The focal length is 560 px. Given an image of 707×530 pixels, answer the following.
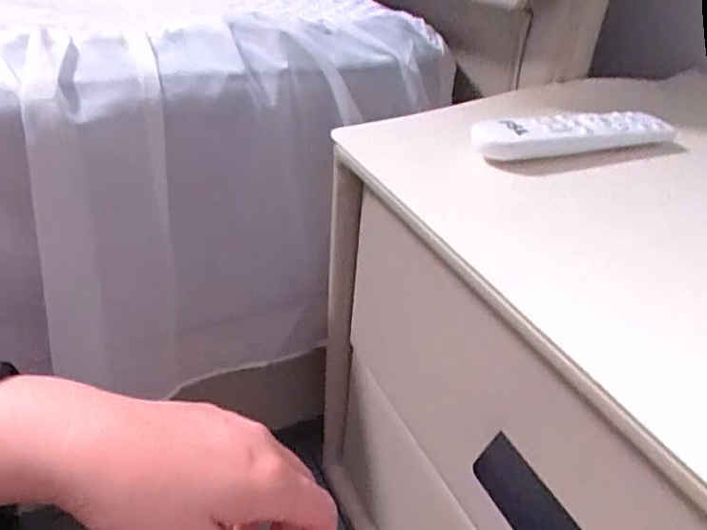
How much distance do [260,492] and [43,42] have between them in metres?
0.350

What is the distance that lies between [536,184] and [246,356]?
0.301m

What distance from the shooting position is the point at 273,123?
426 mm

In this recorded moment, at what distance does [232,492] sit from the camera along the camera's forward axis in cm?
23.7

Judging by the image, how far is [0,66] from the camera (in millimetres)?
391

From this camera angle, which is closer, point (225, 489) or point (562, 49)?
point (225, 489)

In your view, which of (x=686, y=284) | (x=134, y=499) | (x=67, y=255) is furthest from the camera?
(x=67, y=255)

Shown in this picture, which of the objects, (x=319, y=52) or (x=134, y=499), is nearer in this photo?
(x=134, y=499)

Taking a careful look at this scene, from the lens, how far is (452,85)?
0.501 metres

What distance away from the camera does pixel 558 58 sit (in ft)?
1.364

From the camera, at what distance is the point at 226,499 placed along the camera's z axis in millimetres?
235

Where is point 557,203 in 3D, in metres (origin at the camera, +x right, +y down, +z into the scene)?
(0.134, -0.040, 0.369)

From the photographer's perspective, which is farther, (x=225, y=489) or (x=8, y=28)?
(x=8, y=28)

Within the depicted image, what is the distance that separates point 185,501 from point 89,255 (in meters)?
0.286

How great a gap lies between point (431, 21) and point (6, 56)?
13.63 inches

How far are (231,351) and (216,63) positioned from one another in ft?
0.816

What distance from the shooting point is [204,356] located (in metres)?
0.510

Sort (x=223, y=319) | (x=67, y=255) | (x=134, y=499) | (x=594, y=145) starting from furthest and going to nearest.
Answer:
(x=223, y=319) → (x=67, y=255) → (x=594, y=145) → (x=134, y=499)

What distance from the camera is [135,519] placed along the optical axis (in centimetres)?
22.1

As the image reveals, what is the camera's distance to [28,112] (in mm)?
381

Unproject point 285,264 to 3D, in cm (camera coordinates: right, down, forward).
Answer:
(-5.9, 0.0, 48.5)

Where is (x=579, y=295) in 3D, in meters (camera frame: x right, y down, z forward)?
(0.173, 0.023, 0.430)

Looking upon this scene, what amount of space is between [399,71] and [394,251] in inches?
6.27
